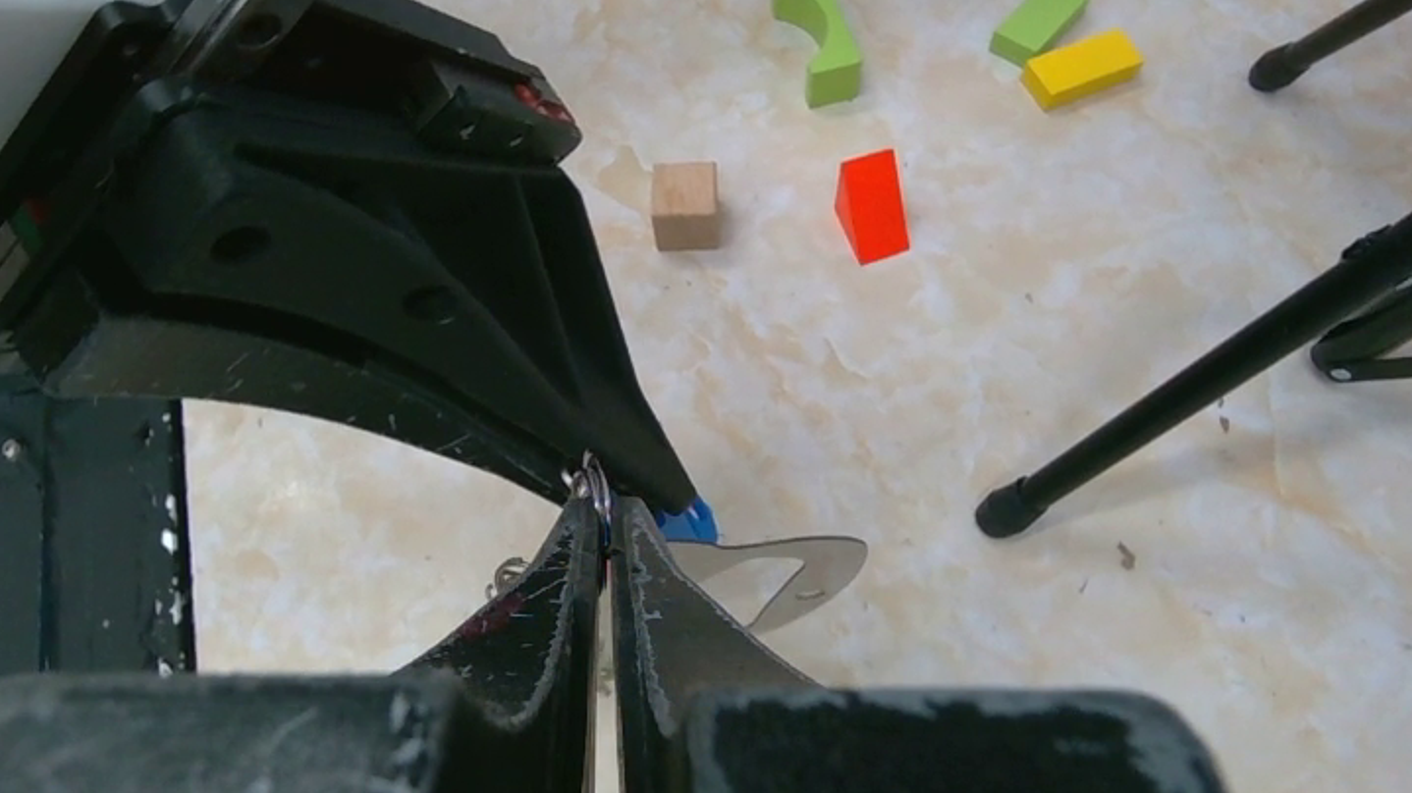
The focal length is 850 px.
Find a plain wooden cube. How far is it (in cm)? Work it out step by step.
Pixel: (686, 181)
Endpoints: (686, 163), (686, 250)
Apparent size = 250 - 163 = 87 px
True size ~ 4.0 cm
Distance from the camera = focal length * true size / apparent size = 850 * 4.0 / 87 = 39.1 cm
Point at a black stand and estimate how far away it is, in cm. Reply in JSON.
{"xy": [1405, 264], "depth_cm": 20.9}
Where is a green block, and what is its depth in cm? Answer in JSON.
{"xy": [1045, 14], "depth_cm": 42.9}
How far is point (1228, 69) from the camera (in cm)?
41.9
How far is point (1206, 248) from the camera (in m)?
0.382
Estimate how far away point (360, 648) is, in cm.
35.7
